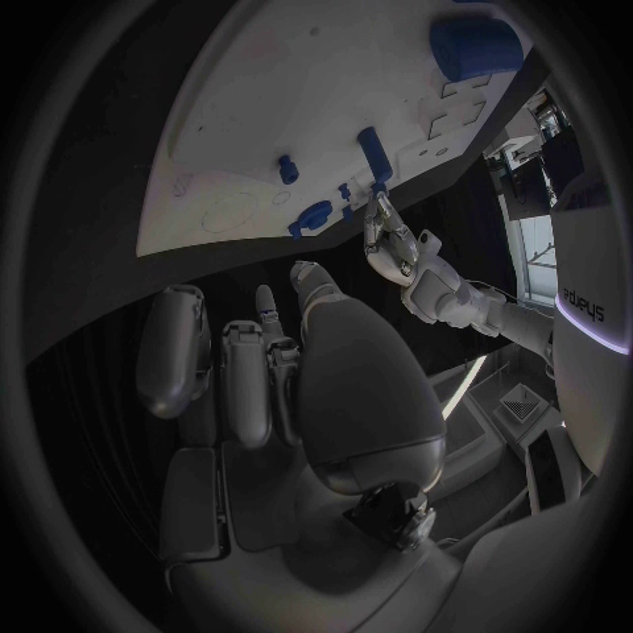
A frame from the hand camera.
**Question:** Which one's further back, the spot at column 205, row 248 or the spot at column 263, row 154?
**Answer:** The spot at column 205, row 248 is more distant.

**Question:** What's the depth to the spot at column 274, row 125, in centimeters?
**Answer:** It's about 7.9 cm away.

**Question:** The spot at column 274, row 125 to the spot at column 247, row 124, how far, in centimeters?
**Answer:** Close to 1.8 cm.

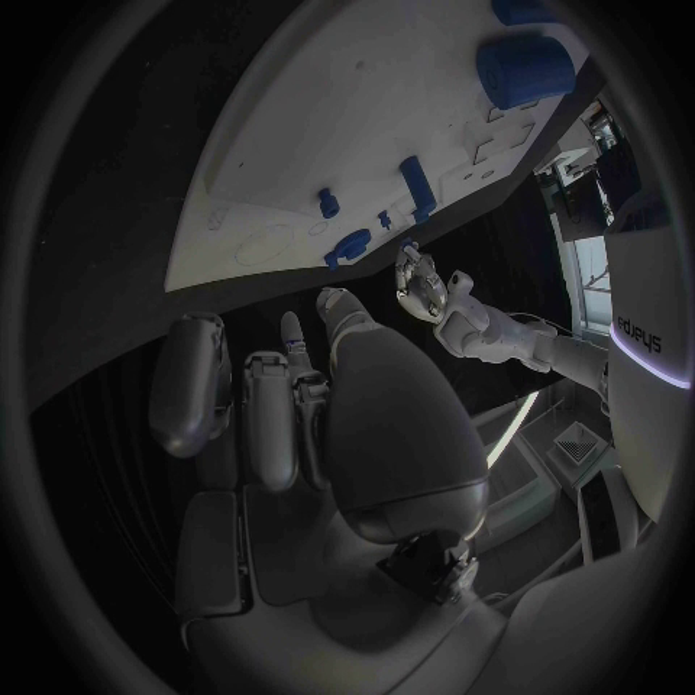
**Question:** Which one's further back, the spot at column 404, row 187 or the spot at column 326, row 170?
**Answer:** The spot at column 404, row 187 is more distant.

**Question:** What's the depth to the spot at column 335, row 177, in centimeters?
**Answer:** It's about 11.2 cm away.

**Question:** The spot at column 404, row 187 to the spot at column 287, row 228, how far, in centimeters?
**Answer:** Close to 14.0 cm.

